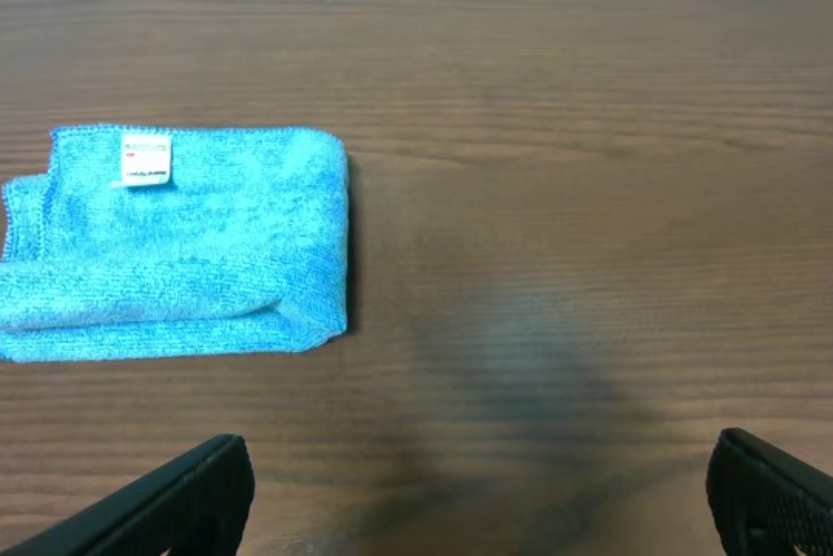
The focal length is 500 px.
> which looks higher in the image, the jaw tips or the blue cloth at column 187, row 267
The blue cloth at column 187, row 267
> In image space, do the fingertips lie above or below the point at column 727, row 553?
Above
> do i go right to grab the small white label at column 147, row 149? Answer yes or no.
No
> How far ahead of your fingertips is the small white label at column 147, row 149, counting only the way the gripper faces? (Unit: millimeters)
179 millimeters
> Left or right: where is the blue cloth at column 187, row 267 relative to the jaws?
Left
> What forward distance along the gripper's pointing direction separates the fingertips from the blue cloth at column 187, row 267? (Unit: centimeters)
12.1 centimeters
